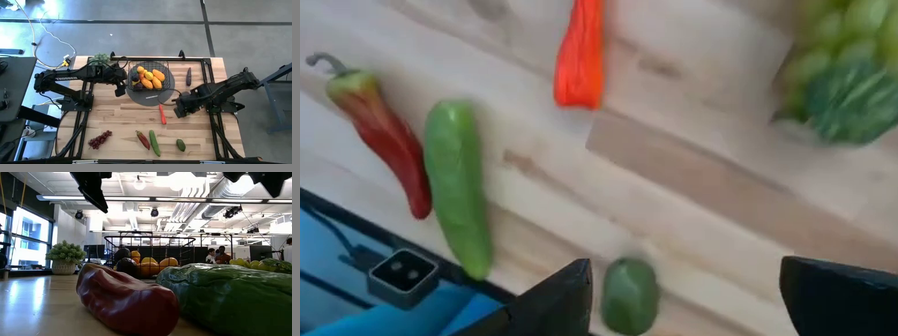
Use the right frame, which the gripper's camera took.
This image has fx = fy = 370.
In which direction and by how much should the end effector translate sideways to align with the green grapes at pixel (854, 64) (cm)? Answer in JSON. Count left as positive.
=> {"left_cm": -9.0}
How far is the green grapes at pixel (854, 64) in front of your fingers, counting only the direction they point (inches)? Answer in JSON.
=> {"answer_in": 4.0}
